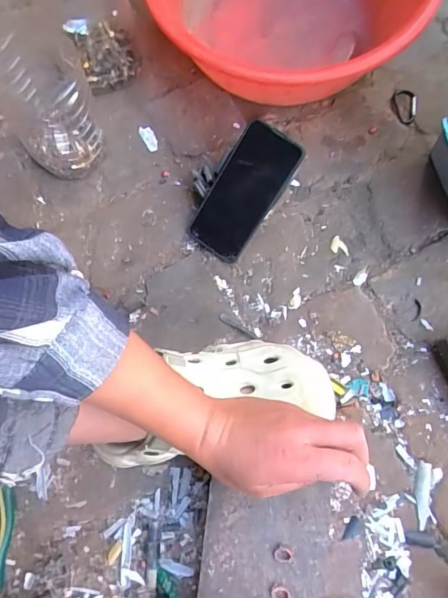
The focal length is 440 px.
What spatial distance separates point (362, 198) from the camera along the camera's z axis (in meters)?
0.570

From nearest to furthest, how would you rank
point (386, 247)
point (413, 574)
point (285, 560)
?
1. point (285, 560)
2. point (413, 574)
3. point (386, 247)

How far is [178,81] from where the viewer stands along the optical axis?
2.029ft

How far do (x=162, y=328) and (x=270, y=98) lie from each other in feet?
1.014

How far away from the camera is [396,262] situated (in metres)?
0.540

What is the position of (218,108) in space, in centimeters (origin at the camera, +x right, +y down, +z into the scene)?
(-0.7, -25.7, 60.0)

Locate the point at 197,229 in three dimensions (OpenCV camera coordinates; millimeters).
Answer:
(-33, -86, 551)

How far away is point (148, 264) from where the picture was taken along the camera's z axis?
0.561 m

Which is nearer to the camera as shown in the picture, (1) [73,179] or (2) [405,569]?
(2) [405,569]

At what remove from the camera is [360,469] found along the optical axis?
30.9cm

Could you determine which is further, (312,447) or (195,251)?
(195,251)

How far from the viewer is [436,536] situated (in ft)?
1.511

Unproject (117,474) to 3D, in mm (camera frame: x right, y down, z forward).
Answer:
(-119, 196, 496)

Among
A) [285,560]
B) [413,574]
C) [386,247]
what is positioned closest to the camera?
[285,560]

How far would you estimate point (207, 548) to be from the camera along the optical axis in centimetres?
42.3

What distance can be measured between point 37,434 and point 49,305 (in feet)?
0.347

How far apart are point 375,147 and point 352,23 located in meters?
0.185

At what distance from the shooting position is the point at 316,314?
529 mm

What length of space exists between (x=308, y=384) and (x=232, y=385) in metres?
0.070

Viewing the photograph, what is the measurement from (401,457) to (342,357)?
124 mm

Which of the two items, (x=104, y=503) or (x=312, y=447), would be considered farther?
(x=104, y=503)

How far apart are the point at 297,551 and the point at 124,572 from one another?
0.189m

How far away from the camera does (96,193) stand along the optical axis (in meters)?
0.594
